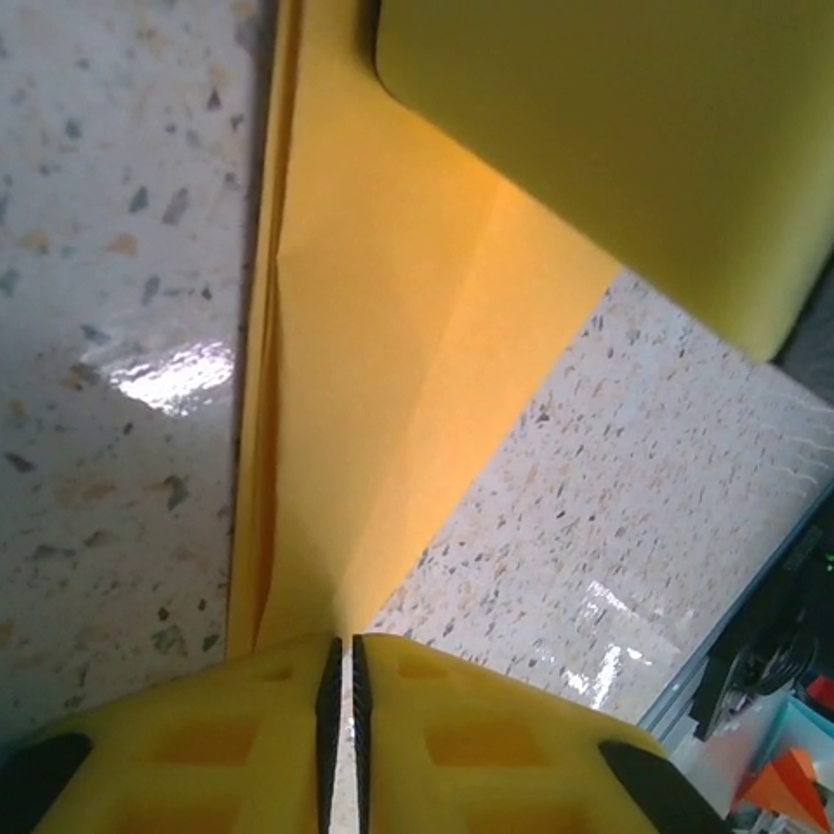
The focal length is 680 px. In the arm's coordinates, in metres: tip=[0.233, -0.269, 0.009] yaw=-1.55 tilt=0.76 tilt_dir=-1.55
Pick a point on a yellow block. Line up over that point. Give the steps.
Yellow block: pixel (706, 134)
Going straight down, the gripper lands at: (332, 656)
Gap right in the image ≈ -0.002 m
Gap up in the image ≈ 0.069 m
Image right, in the arm's axes = (cos(yaw), sin(yaw)) = (cos(-1.55), sin(-1.55)) = (0.021, -1.000)
Image up, in the arm's axes = (-sin(yaw), cos(yaw)) = (1.000, 0.021)
Move = gap right × image right + gap up × image up = -0.002 × (0.021, -1.000) + 0.069 × (1.000, 0.021) = (0.069, 0.003) m
Target = tip + move = (0.233, -0.269) + (0.069, 0.003) = (0.302, -0.266) m
Distance to move = √(0.069² + 0.003²) = 0.069 m
Lined up before moving (within 0.02 m)? 0.069 ≥ 0.02, so no
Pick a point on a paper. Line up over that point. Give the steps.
Paper: pixel (421, 291)
Going straight down, the gripper lands at: (332, 656)
Gap right in the image ≈ 0.013 m
Gap up in the image ≈ 0.050 m
Image right, in the arm's axes = (cos(yaw), sin(yaw)) = (cos(-1.55), sin(-1.55)) = (0.021, -1.000)
Image up, in the arm's axes = (-sin(yaw), cos(yaw)) = (1.000, 0.021)
Move = gap right × image right + gap up × image up = 0.013 × (0.021, -1.000) + 0.050 × (1.000, 0.021) = (0.050, -0.012) m
Target = tip + move = (0.233, -0.269) + (0.050, -0.012) = (0.283, -0.281) m
Distance to move = √(0.050² + (-0.012)²) = 0.051 m
Lined up before moving (within 0.02 m)? 0.051 ≥ 0.02, so no
